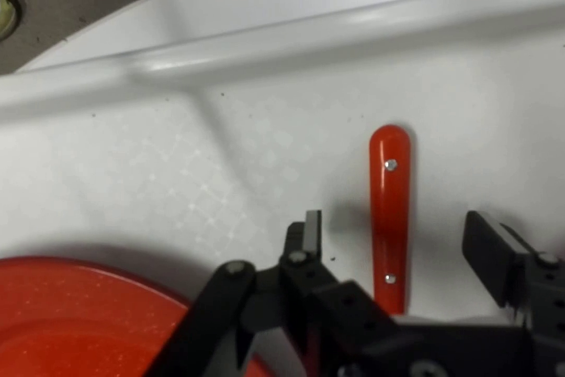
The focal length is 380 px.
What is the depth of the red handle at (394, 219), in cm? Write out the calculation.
True size ≈ 1.7 cm
Opposite edges: (371, 219), (409, 219)
Size in the image = 409 - 371 = 38 px
Depth = focal length × true size / size in the image = 380 × 1.7 / 38 = 17.0 cm
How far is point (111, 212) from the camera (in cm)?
18.7
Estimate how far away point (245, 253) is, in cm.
18.8
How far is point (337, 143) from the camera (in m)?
0.176
